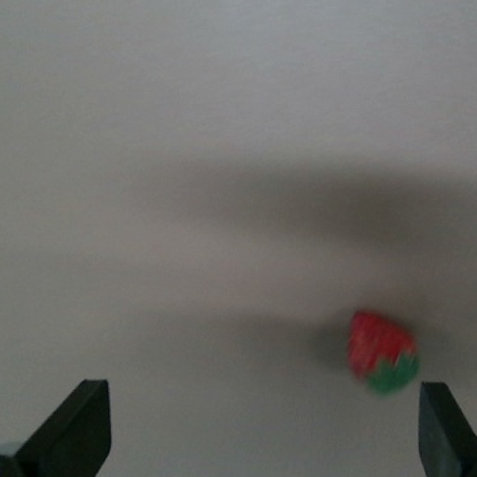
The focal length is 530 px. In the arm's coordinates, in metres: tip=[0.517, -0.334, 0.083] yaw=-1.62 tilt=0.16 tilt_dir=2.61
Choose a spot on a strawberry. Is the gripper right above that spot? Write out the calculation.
Strawberry: pixel (383, 350)
Where the gripper would land: (291, 279)
Offset right in the image ≈ 0.043 m
Offset up in the image ≈ -0.025 m
Image right, in the arm's axes = (cos(yaw), sin(yaw)) = (cos(-1.62), sin(-1.62)) = (-0.049, -0.999)
Image up, in the arm's axes = (-sin(yaw), cos(yaw)) = (0.999, -0.049)
Move = offset right * image right + offset up * image up = 0.043 * (-0.049, -0.999) + (-0.025) * (0.999, -0.049) = (-0.027, -0.042) m
Goal = tip + move = (0.517, -0.334) + (-0.027, -0.042) = (0.490, -0.376) m
Length of the move = sqrt((-0.027)^2 + (-0.042)^2) = 0.050 m
Lined up (within 0.02 m)? 0.050 >= 0.02, so no
